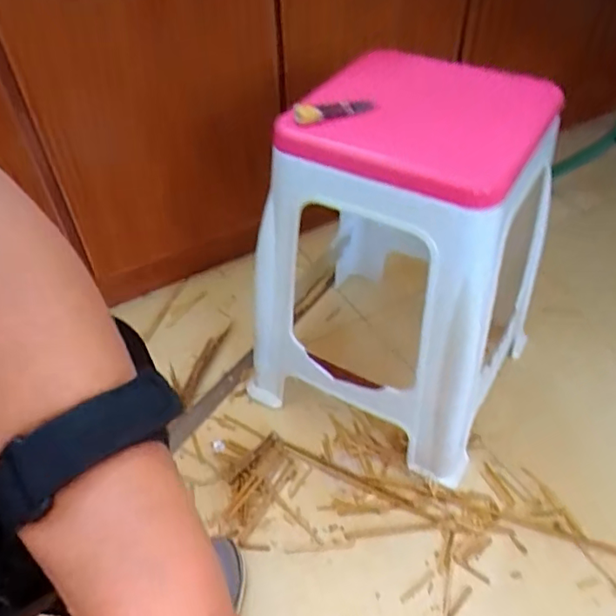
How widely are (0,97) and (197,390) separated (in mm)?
479

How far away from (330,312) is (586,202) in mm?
568

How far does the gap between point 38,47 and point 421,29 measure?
713 millimetres

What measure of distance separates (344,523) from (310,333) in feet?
1.08

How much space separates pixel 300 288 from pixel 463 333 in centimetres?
38.7

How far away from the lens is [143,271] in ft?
3.21

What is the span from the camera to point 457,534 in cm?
73.9

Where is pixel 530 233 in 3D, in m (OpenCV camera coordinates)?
(0.295, -0.099, 0.758)

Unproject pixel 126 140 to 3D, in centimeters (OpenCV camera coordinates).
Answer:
(-34.4, -31.8, 108.3)

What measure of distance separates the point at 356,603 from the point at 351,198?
1.582ft

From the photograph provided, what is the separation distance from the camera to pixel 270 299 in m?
0.78

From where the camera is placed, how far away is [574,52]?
134.0cm

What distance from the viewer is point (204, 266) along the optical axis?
1.05 meters

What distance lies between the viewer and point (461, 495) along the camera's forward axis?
772 mm

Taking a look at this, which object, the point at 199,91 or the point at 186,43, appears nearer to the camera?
the point at 186,43

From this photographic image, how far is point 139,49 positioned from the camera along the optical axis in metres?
0.83

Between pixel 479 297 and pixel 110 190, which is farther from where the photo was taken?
pixel 110 190

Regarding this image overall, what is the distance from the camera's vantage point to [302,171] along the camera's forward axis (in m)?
0.60

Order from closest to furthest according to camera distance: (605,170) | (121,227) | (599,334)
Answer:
1. (599,334)
2. (605,170)
3. (121,227)

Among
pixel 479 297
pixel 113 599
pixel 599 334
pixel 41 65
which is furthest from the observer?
pixel 599 334

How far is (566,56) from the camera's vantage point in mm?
1339

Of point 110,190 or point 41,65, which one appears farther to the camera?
point 110,190

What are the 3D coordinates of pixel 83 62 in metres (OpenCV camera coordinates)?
(-0.326, -0.356, 0.826)
